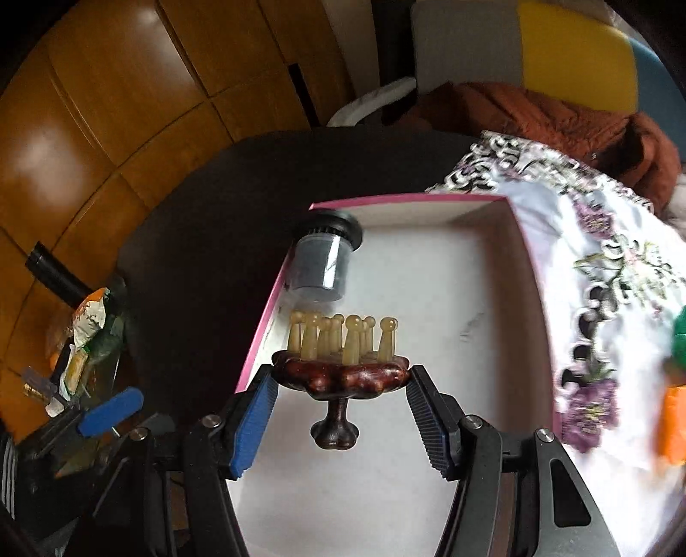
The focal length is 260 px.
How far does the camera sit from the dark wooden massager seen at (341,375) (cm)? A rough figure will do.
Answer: Roughly 10 centimeters.
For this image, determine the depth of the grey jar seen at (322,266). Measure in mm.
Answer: Roughly 185 millimeters.
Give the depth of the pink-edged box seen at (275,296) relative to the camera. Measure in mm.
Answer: Roughly 195 millimeters.
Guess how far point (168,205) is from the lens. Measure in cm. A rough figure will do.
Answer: Roughly 52 centimeters.
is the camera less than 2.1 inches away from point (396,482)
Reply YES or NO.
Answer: NO.
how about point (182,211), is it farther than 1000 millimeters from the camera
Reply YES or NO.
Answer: NO.
